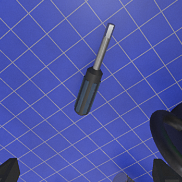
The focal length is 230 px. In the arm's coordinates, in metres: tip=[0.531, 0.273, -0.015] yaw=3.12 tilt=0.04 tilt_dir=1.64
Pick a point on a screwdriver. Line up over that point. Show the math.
Screwdriver: at (93, 76)
Spot straight below the gripper: (92, 87)
Error right in the picture ≈ 0.002 m
Error up in the picture ≈ 0.010 m
Picture right, in the arm's axes = (cos(yaw), sin(yaw)) = (cos(3.12), sin(3.12)) = (-1.000, 0.022)
Picture up, in the arm's axes = (-sin(yaw), cos(yaw)) = (-0.022, -1.000)
Move = error right × picture right + error up × picture up = 0.002 × (-1.000, 0.022) + 0.010 × (-0.022, -1.000) = (-0.002, -0.010) m
Goal = tip + move = (0.531, 0.273) + (-0.002, -0.010) = (0.529, 0.263) m
Distance to move = √((-0.002)² + (-0.010)²) = 0.010 m
Lined up already (within 0.02 m)? 0.010 < 0.02, so yes
